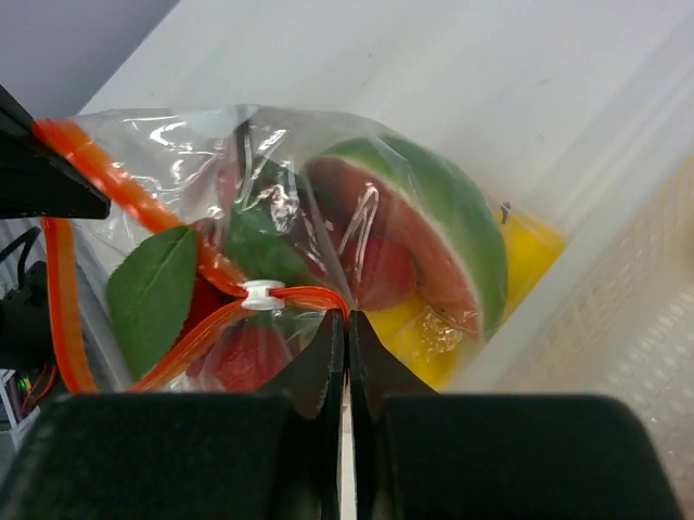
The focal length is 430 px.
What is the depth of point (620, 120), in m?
0.300
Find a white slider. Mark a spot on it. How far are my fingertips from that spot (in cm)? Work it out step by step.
Where the fingertips would meet: at (346, 320), depth ≈ 14.9 cm
White slider: at (261, 295), depth ≈ 15.7 cm
Forward = object depth − fingertip depth = 15.7 − 14.9 = 0.8 cm
Right of the fingertips ≈ -3.1 cm
Down from the fingertips ≈ -0.8 cm
Total distance = √(forward² + right² + down²) = √(0.8² + (-3.1)² + (-0.8)²) = 3.3 cm
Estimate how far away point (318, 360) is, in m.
0.097
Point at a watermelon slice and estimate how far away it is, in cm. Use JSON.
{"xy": [434, 233], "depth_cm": 19.0}
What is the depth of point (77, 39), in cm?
54.2
